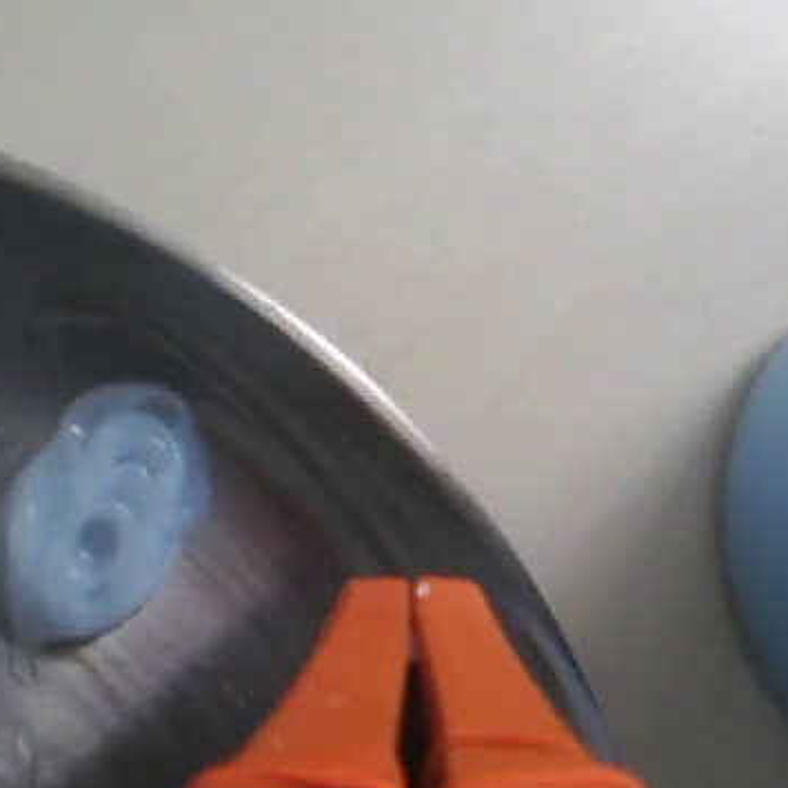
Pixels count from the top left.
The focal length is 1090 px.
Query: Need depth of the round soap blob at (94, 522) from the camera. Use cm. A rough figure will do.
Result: 15 cm
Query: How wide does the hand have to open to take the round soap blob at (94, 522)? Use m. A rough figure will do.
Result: 0.02 m
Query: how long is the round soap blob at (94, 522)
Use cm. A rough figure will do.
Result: 4 cm
